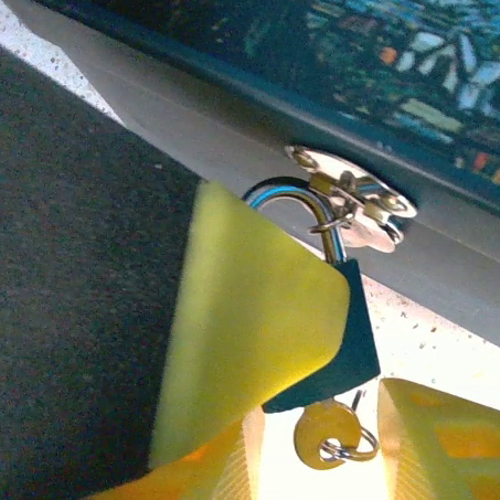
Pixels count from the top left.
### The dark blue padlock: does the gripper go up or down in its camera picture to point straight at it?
up

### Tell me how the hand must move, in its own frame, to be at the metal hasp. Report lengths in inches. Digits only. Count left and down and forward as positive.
-0.2, -1.7, +0.2

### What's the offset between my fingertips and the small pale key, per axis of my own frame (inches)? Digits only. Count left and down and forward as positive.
-0.1, +0.1, -0.3

